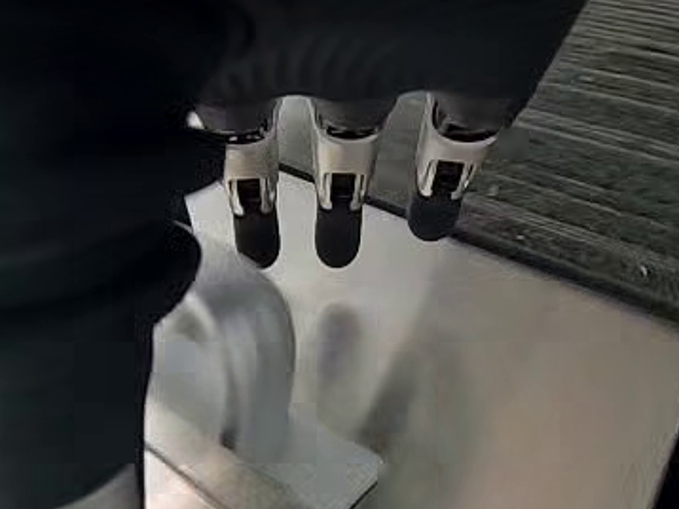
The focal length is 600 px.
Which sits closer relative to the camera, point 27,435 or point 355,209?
point 27,435

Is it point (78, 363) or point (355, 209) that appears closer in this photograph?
point (78, 363)

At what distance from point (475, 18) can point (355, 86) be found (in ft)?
0.050

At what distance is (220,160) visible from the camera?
6.2cm

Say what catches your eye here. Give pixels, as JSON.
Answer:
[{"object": "brushed steel panel", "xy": [547, 424]}]

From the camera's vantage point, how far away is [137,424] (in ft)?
0.205

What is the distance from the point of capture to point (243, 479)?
118 millimetres

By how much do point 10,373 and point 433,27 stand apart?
55mm

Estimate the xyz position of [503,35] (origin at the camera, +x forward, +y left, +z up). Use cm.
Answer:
(7.3, -1.8, 2.4)

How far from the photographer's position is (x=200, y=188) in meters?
0.060

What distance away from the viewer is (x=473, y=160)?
6.06 inches

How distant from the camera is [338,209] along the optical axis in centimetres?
16.2

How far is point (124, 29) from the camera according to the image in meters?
0.046

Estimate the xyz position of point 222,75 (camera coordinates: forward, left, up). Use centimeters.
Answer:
(6.6, 1.2, 1.9)

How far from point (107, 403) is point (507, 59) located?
0.061 metres

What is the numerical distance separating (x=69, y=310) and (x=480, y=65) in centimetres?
5.6

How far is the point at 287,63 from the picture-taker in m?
0.068
